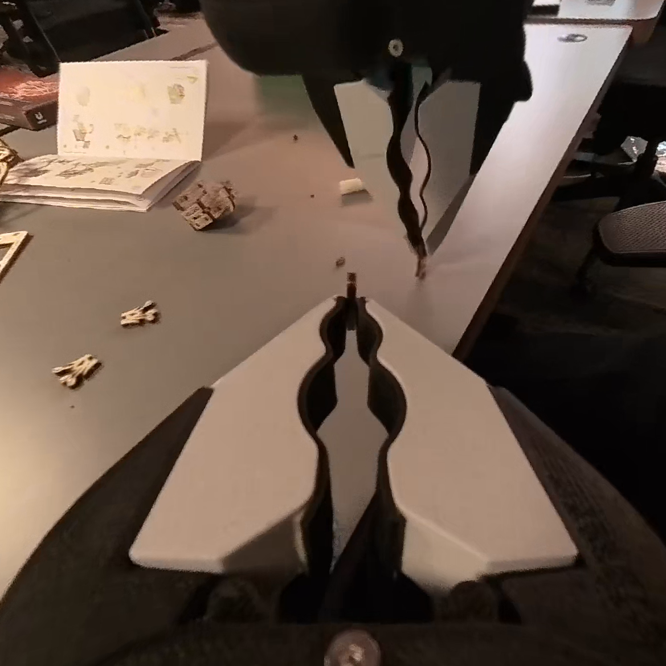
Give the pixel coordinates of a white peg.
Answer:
[351, 186]

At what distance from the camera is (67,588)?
0.061 meters

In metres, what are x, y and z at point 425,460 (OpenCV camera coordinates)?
(0.017, 0.022, 0.078)

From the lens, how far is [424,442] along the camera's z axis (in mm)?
82

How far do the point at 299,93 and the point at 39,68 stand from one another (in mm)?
2018

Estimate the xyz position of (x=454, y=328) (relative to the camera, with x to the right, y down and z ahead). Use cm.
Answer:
(6.6, -0.2, 24.0)

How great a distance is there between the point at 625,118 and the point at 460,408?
120.7 centimetres

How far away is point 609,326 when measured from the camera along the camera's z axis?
1.129 meters

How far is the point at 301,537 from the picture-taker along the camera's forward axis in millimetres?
68

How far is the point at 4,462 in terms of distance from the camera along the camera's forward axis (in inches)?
8.47

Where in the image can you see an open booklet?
(118, 150)

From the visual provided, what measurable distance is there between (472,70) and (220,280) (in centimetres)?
18.5

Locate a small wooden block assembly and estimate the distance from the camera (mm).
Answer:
[206,204], 325 mm

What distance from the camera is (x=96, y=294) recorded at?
0.993 feet

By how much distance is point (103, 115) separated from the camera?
463 mm

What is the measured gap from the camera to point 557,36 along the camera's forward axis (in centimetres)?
59.8

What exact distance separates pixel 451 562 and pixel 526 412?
3.6 centimetres
